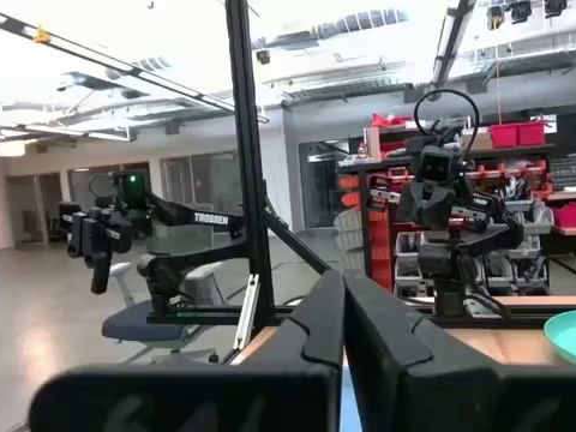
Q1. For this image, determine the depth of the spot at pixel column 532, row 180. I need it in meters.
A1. 2.00 meters

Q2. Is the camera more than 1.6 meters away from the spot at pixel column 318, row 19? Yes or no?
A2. Yes

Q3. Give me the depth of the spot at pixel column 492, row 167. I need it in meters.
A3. 2.08 meters

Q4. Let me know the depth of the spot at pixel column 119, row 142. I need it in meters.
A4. 5.45 meters

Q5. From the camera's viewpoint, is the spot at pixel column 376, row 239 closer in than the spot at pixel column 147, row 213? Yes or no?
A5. No

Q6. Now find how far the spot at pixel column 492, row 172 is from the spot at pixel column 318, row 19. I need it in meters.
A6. 2.57 meters

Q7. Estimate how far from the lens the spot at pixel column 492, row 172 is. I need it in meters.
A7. 2.04 meters

